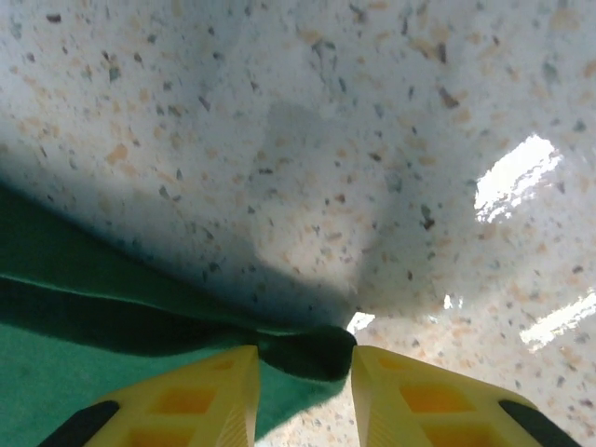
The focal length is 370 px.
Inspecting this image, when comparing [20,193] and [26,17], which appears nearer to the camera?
[26,17]

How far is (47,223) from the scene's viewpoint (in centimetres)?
10.3

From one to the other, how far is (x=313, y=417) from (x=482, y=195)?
9.4cm

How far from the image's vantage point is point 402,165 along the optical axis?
0.260ft

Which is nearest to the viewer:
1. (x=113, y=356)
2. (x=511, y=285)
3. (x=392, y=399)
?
(x=392, y=399)

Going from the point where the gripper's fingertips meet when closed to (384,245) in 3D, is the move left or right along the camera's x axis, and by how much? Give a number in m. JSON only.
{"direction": "right", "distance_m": 0.019}

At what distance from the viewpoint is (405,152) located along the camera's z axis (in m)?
0.078

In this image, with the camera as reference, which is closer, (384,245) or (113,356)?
(384,245)

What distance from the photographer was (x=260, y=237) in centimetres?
9.5

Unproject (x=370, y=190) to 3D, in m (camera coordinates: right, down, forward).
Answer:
(0.016, -0.008, 0.083)

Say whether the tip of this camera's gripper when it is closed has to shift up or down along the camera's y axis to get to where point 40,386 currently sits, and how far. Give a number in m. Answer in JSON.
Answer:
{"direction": "down", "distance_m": 0.028}

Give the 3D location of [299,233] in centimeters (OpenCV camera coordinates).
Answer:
(0.0, 0.2, 9.2)

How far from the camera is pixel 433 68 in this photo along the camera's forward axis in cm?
6.9

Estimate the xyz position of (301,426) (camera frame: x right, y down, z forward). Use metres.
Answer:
(0.001, 0.072, 0.130)

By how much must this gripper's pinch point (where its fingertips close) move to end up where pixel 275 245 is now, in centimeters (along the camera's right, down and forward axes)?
(-0.8, -3.0, 0.2)

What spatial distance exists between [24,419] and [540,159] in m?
0.210

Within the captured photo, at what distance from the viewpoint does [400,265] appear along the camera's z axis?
0.091 metres

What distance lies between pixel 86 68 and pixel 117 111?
0.036 feet

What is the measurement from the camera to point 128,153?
91 millimetres

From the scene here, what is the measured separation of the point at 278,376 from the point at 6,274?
8.3 centimetres

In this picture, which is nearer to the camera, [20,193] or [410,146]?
[410,146]

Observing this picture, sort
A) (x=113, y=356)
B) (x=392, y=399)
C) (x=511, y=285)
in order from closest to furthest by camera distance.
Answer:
(x=392, y=399), (x=511, y=285), (x=113, y=356)

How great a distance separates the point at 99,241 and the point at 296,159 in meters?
0.065

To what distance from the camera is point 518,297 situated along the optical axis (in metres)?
0.089

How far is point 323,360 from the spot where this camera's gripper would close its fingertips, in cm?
1.1

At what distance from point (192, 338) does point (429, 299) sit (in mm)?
69

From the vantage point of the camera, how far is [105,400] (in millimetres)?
65
